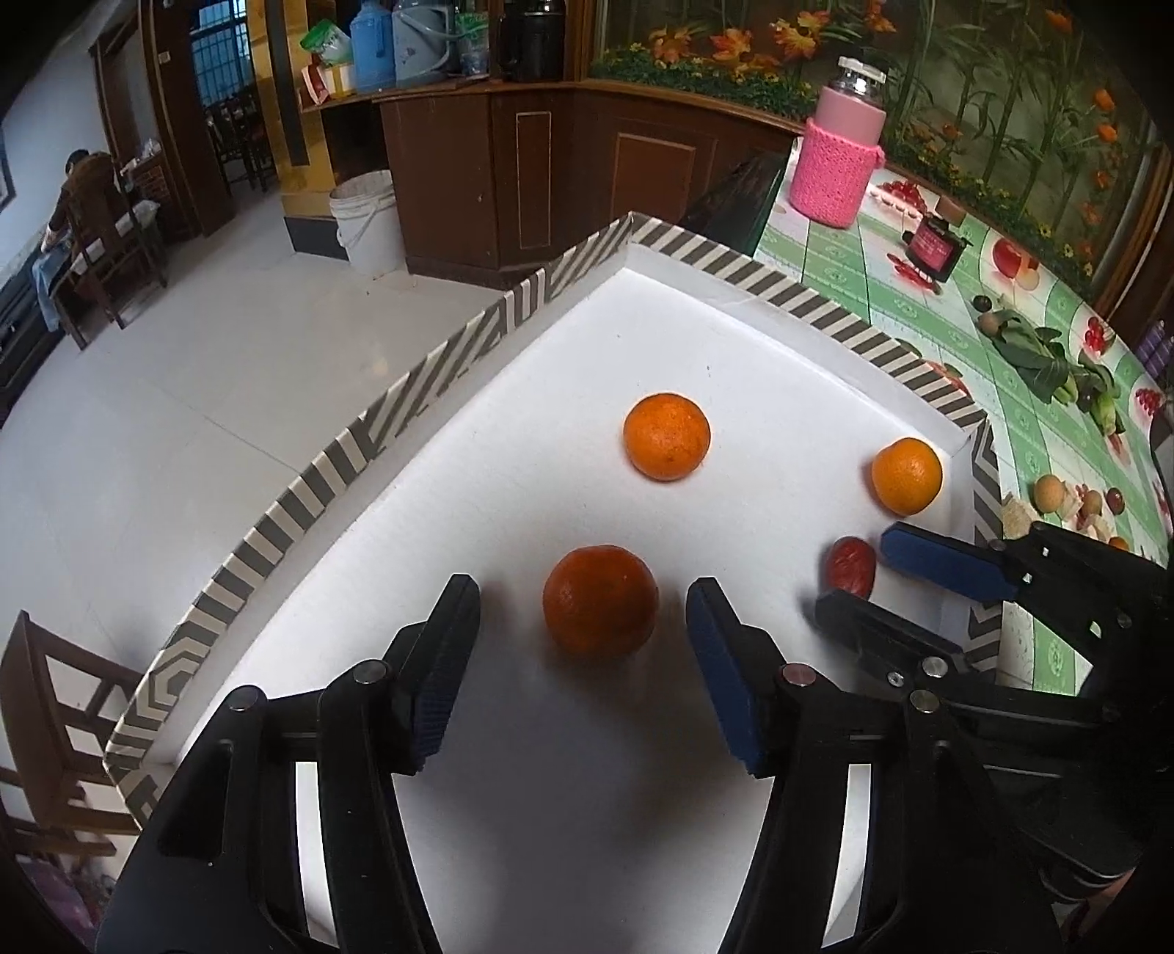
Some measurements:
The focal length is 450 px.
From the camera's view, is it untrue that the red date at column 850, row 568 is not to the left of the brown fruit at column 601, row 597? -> no
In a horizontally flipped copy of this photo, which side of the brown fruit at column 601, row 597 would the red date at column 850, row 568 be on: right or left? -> left
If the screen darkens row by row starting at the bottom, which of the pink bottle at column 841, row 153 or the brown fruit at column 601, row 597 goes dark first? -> the brown fruit
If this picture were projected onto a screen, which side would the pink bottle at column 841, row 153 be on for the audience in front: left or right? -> right
